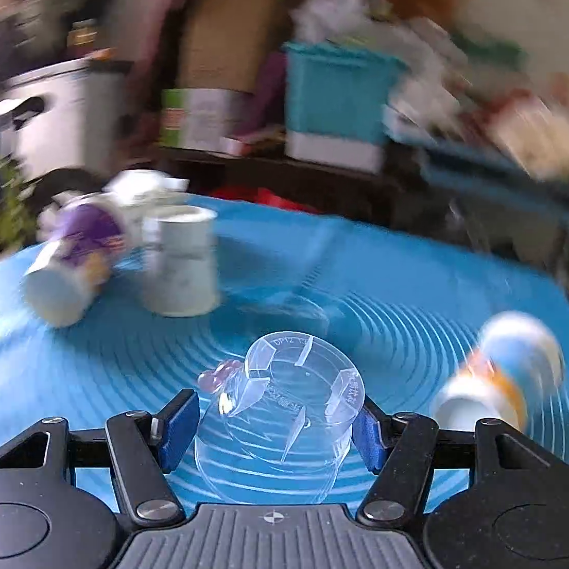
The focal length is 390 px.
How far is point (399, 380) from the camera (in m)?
0.208
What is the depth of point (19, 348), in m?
0.198
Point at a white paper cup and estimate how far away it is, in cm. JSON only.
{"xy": [178, 235], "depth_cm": 24.3}
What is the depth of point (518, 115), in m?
0.668
